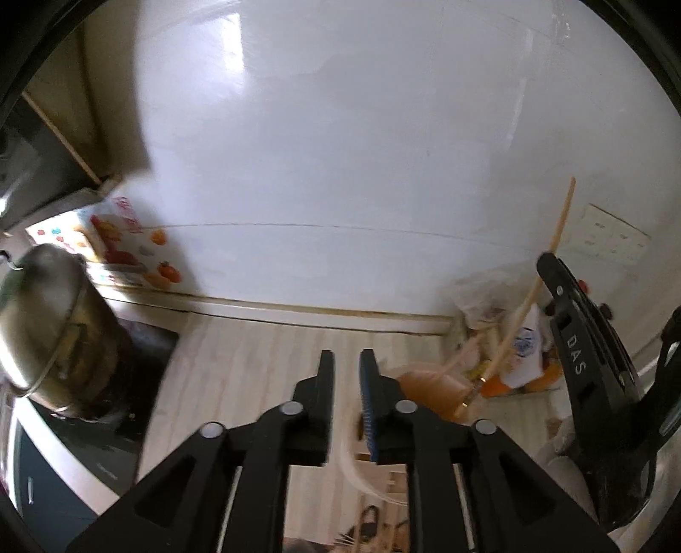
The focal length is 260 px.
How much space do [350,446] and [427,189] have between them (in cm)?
27.6

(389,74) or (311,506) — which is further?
(311,506)

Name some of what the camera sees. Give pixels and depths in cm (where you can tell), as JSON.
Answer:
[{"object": "orange holder", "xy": [430, 391], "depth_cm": 23.4}, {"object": "black stove", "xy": [106, 454]}, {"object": "steel pot", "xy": [47, 332]}, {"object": "pale wooden counter", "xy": [256, 366], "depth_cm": 44.0}]

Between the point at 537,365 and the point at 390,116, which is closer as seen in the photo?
the point at 390,116

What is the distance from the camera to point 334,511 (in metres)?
0.284

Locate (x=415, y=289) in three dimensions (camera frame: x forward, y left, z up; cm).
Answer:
(41.1, -11.6, 0.0)

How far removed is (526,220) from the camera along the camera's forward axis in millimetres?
278

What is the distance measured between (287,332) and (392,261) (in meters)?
0.247

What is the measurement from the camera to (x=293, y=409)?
0.078 meters

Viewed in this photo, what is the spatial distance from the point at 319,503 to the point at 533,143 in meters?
0.551

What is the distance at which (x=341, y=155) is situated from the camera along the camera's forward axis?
25.1cm

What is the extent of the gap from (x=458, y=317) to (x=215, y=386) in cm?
43.9

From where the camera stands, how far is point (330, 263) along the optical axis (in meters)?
0.383

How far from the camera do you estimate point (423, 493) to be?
4.5 centimetres

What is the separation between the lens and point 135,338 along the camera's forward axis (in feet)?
1.471

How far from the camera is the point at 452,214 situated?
0.965 ft

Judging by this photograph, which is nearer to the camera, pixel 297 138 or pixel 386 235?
pixel 297 138

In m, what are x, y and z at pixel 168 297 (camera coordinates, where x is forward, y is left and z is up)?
(0.485, 0.386, -0.016)
